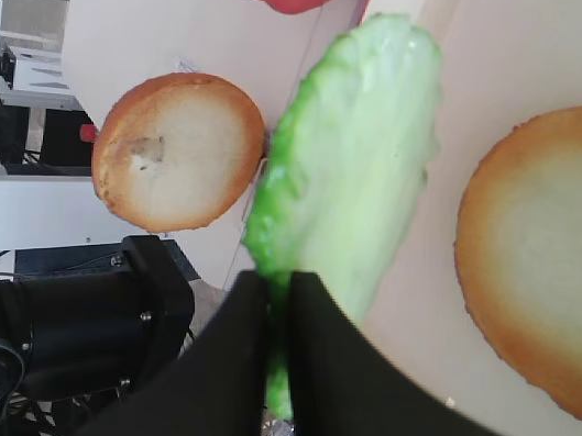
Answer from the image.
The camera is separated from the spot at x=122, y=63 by 19.2 inches.
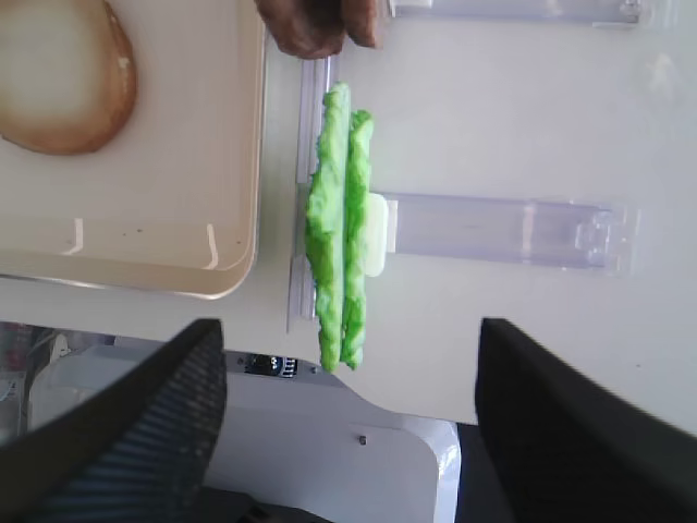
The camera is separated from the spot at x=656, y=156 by 10.7 inches.
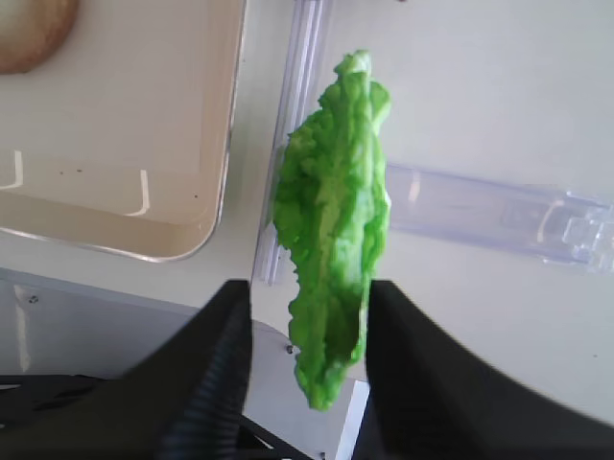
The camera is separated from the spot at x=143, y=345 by 21.5 inches.
